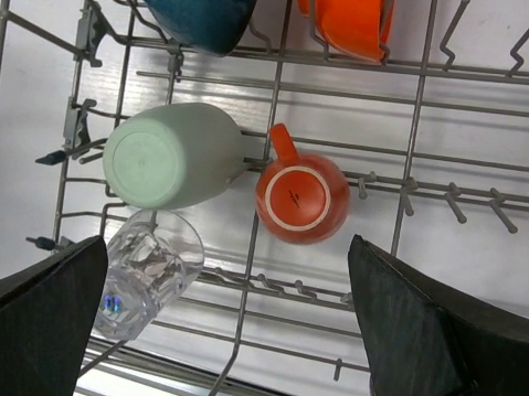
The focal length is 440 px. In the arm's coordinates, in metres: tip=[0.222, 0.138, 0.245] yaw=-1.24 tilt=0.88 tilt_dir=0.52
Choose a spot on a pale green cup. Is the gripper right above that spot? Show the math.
Pale green cup: pixel (173, 156)
Where the gripper would land: (274, 223)
Gap right in the image ≈ -0.052 m
Gap up in the image ≈ 0.038 m
Image right, in the arm's axes = (cos(yaw), sin(yaw)) = (cos(-1.24), sin(-1.24)) = (0.325, -0.946)
Image up, in the arm's axes = (-sin(yaw), cos(yaw)) = (0.946, 0.325)
Move = gap right · image right + gap up · image up = -0.052 · (0.325, -0.946) + 0.038 · (0.946, 0.325) = (0.019, 0.062) m
Target = tip + move = (0.222, 0.138) + (0.019, 0.062) = (0.241, 0.200) m
Distance to move = √(0.019² + 0.062²) = 0.065 m
Lined up (within 0.02 m)? 0.065 ≥ 0.02, so no
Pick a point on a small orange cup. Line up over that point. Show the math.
Small orange cup: pixel (302, 189)
Where the gripper would land: (274, 223)
Gap right in the image ≈ 0.016 m
Gap up in the image ≈ 0.020 m
Image right, in the arm's axes = (cos(yaw), sin(yaw)) = (cos(-1.24), sin(-1.24)) = (0.325, -0.946)
Image up, in the arm's axes = (-sin(yaw), cos(yaw)) = (0.946, 0.325)
Move = gap right · image right + gap up · image up = 0.016 · (0.325, -0.946) + 0.020 · (0.946, 0.325) = (0.024, -0.009) m
Target = tip + move = (0.222, 0.138) + (0.024, -0.009) = (0.246, 0.129) m
Distance to move = √(0.024² + (-0.009)²) = 0.026 m
Lined up to begin with (within 0.02 m)? 0.026 ≥ 0.02, so no
